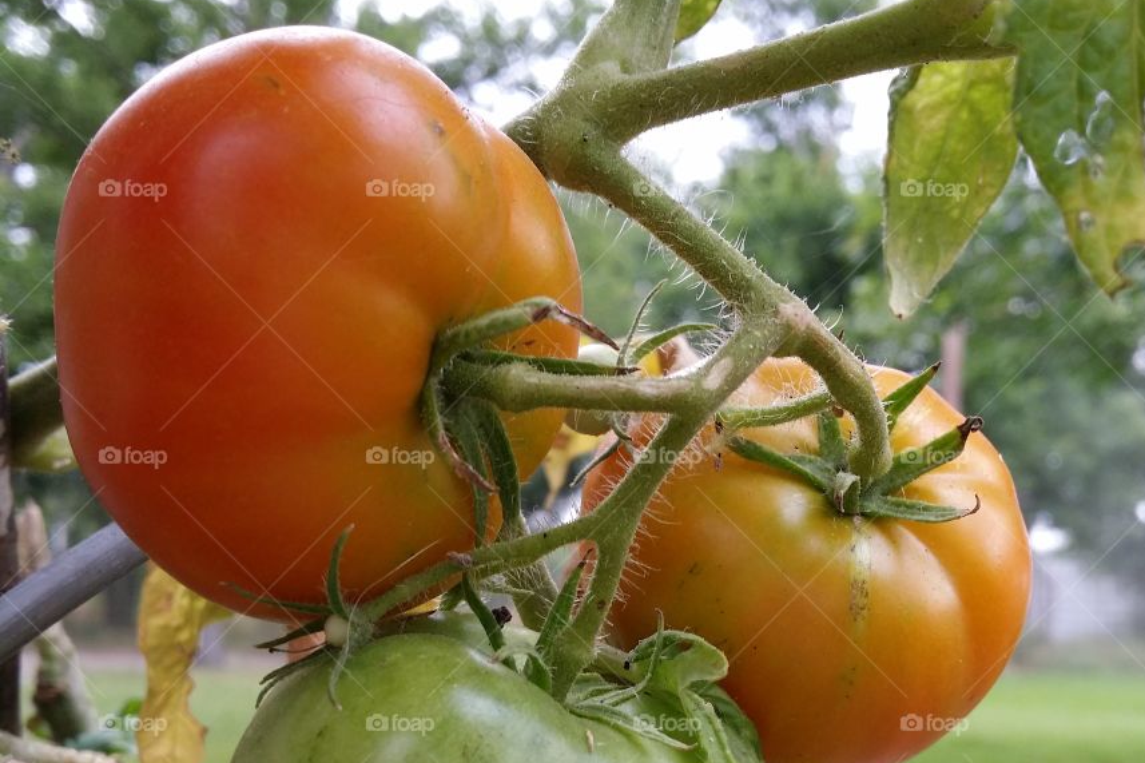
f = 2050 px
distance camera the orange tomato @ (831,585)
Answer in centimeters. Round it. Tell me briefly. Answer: From the viewpoint of this photo, the orange tomato @ (831,585) is 32 cm away.
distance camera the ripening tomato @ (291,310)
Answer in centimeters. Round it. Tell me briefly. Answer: From the viewpoint of this photo, the ripening tomato @ (291,310) is 28 cm away.
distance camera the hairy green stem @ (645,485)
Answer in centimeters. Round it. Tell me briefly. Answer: From the viewpoint of this photo, the hairy green stem @ (645,485) is 28 cm away.
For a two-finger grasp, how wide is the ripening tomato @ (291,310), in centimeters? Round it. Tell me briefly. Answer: Measured across, the ripening tomato @ (291,310) comes to 8 cm.
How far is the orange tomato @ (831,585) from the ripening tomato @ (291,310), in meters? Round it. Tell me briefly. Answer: The distance separating the orange tomato @ (831,585) and the ripening tomato @ (291,310) is roughly 0.10 m.
